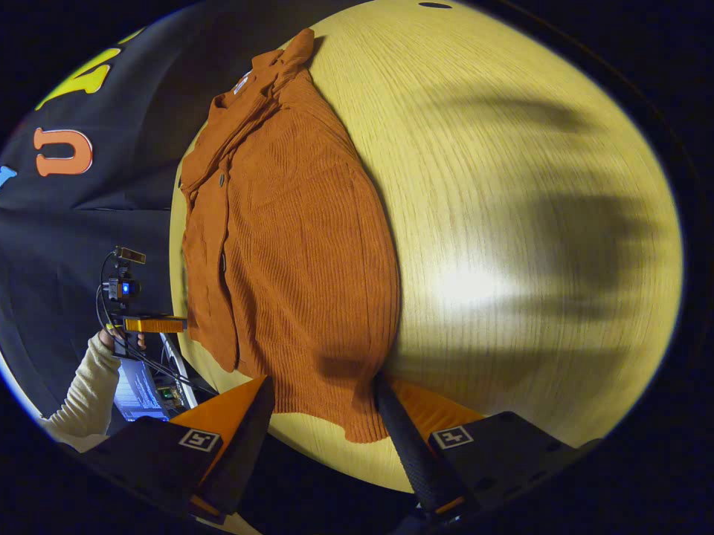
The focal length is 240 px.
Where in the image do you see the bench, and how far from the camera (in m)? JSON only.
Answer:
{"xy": [518, 223], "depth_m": 0.090}

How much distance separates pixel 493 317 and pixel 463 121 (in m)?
0.117

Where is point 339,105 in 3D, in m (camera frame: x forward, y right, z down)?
(0.154, -0.009, -0.151)

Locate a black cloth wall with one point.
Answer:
[72, 223]

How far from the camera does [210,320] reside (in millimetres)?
318

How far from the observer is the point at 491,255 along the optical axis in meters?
0.100

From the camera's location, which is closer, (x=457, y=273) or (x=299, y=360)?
(x=457, y=273)

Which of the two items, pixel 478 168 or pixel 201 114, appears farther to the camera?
pixel 201 114

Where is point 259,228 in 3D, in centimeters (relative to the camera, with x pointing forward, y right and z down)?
(20.9, -9.1, -4.3)

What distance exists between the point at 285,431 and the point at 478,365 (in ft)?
0.805

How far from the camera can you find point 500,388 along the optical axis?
9.1 cm

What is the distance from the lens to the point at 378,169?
137 millimetres

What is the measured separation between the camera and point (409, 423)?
0.081 meters

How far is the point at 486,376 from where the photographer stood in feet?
0.319

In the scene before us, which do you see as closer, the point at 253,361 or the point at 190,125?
the point at 253,361

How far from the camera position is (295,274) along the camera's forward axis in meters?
0.176

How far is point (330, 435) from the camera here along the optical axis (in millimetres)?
164

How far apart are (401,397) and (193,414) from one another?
0.104 meters

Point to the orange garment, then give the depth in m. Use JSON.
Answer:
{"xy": [295, 268], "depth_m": 0.177}

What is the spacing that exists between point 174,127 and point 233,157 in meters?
0.440
